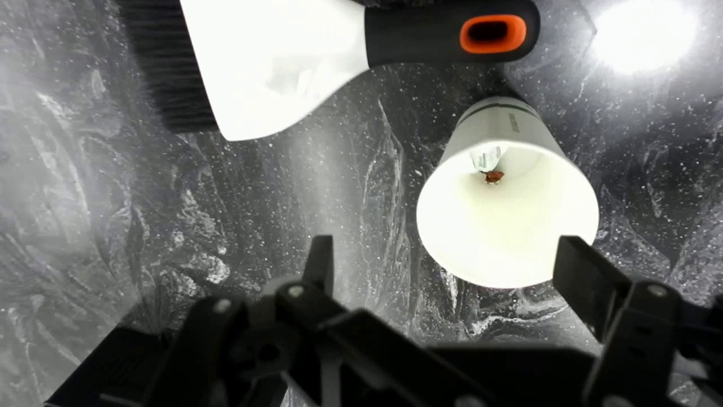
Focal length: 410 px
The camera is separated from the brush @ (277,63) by 273 millimetres.
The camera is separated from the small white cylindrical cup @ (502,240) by 240 millimetres.
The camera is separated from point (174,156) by 379 millimetres.
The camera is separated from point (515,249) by 233 millimetres.
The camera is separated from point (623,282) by 126 millimetres.
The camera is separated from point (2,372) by 735 millimetres.
